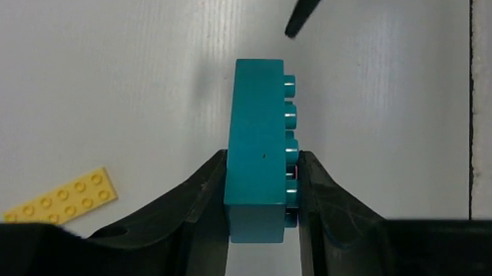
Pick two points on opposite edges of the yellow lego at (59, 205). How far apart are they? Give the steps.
Physical span ≈ 3.1 cm
Endpoints: (53, 190), (67, 221)
Span in pixels = √((67 − 53)² + (221 − 190)²) = 34 px
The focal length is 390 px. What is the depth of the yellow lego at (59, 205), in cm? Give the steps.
Depth = focal length × physical span / span in pixels = 390 × 3.1 / 34 = 35.6 cm
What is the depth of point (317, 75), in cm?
40.0
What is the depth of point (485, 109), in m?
0.41
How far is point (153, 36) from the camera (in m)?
0.38
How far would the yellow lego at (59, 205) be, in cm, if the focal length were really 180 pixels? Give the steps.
Depth = focal length × physical span / span in pixels = 180 × 3.1 / 34 = 16.4 cm
